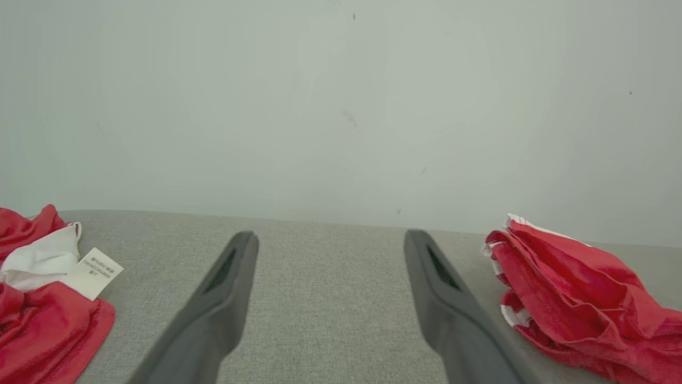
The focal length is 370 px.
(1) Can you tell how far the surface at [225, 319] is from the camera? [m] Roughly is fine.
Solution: The depth is 0.08 m.
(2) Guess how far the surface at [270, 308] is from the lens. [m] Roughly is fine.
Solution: About 0.28 m.
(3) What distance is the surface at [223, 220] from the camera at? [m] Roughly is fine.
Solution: Roughly 0.42 m from the viewpoint.
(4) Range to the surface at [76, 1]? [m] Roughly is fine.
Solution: Close to 0.51 m.
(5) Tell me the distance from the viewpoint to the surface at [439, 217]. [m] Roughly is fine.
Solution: That's 0.78 m.
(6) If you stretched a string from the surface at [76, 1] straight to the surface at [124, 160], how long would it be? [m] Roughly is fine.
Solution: Straight line: 0.25 m.
